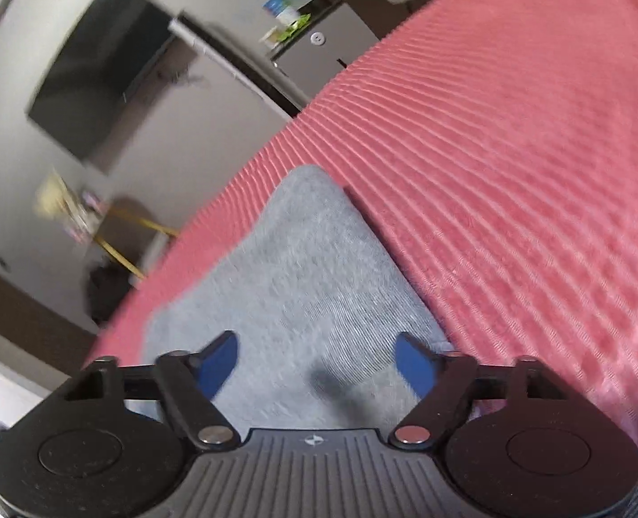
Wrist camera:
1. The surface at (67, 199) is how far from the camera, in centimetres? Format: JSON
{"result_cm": 154.0}
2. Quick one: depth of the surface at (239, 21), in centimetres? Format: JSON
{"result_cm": 138.6}
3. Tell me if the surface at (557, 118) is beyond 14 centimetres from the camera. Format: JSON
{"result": true}
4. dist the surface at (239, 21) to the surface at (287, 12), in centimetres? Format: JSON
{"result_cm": 25.3}
